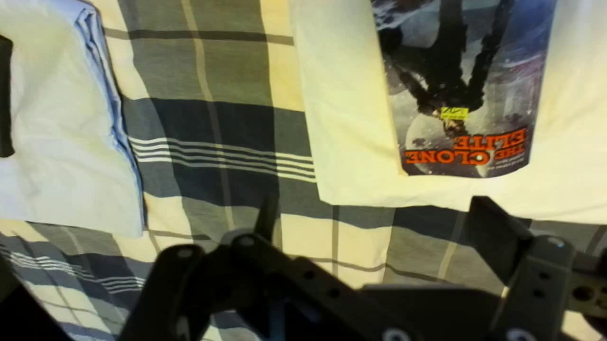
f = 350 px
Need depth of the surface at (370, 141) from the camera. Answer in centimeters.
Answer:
34.2 centimeters.
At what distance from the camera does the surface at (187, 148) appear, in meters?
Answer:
0.464 meters.
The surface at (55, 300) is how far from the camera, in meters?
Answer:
0.797 meters.
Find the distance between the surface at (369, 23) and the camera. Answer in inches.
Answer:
10.1 inches.
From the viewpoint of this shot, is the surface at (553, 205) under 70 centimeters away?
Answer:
Yes.
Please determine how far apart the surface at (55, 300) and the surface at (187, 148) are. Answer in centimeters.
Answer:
62.3 centimeters.
